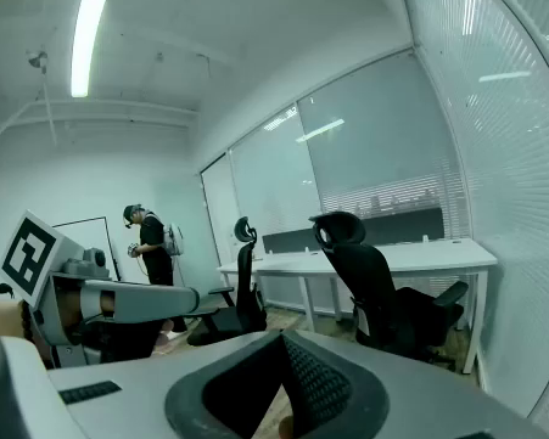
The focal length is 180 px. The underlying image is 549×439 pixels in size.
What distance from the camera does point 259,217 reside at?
2.37 meters

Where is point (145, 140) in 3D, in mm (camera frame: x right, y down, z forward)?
(-2262, -1437, 2797)

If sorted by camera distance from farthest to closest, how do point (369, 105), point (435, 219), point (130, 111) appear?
point (130, 111), point (369, 105), point (435, 219)

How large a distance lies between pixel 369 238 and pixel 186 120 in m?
3.71

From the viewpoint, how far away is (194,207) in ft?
10.60

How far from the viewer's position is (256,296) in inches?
51.36

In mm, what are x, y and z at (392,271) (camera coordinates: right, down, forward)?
(654, 279, 878)

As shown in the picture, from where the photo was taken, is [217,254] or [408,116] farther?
[217,254]

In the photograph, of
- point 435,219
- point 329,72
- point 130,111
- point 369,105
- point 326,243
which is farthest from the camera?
point 130,111

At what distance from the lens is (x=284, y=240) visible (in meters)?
2.10

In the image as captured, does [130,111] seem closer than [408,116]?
No

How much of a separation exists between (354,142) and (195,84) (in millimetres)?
2690

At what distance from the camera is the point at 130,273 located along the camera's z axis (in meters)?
2.30

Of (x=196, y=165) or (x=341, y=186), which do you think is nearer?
(x=341, y=186)

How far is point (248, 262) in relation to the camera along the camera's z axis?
126.5 centimetres

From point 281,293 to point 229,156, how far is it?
207.0 centimetres

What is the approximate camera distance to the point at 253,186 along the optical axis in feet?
7.81

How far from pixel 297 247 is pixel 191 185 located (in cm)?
241.3

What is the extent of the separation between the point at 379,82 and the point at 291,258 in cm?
182.2

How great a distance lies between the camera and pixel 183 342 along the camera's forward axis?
5.879 ft

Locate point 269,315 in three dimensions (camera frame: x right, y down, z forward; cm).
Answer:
(-6.9, 123.0, 215.8)

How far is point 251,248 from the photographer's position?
127.6 cm

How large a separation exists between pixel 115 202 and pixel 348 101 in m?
3.29
